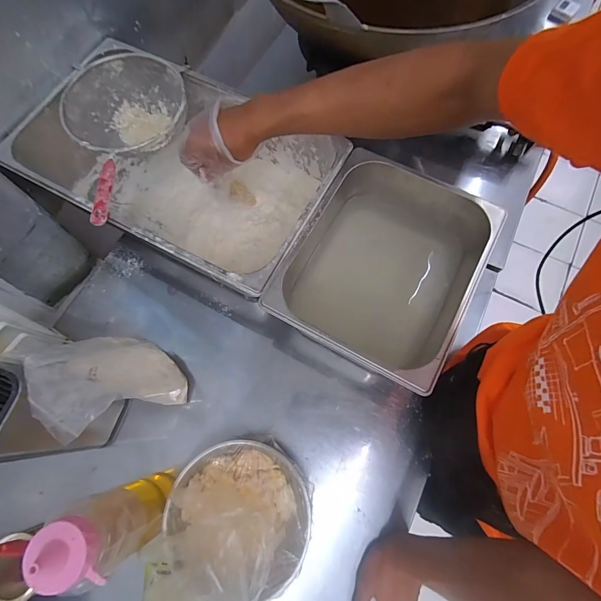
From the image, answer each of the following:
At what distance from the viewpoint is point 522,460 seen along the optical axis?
315 millimetres

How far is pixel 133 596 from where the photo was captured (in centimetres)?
49.3

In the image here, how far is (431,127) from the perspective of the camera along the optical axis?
37.7 cm

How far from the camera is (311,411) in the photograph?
549mm

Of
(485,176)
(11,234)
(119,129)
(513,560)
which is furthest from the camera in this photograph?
(485,176)

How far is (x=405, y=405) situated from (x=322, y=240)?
34.0 centimetres

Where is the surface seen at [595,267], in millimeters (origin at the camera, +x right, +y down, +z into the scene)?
(218, -24, 243)

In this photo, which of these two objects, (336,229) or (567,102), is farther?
(336,229)

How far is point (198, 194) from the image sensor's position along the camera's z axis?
0.676 meters

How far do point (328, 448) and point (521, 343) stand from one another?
32.6cm

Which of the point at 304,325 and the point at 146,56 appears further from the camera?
the point at 146,56

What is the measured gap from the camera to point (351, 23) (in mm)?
432

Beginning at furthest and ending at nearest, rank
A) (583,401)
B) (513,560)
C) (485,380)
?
(485,380), (513,560), (583,401)

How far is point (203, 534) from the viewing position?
0.384 m

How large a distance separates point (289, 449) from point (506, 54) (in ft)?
1.852

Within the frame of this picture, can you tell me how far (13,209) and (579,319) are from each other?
0.682 metres

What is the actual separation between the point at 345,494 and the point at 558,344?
383 mm

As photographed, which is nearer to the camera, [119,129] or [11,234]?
[11,234]

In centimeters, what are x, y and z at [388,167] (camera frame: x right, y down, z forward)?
(14.7, -22.2, 55.8)

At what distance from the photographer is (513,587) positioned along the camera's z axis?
0.271 meters

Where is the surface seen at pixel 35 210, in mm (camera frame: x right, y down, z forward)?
(-399, -134, 493)

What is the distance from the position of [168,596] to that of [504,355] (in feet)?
1.658

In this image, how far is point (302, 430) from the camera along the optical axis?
539mm
